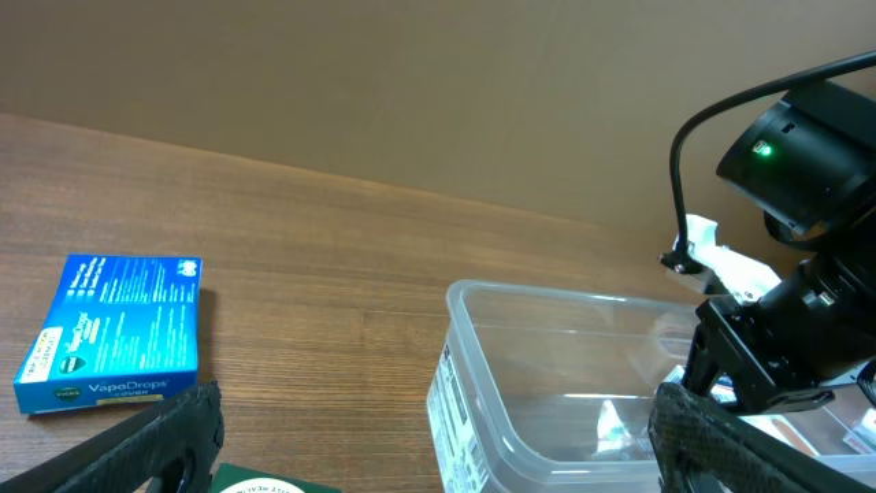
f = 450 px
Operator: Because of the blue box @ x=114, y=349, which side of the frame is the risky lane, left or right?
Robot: left
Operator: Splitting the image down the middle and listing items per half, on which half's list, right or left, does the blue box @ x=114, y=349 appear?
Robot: left
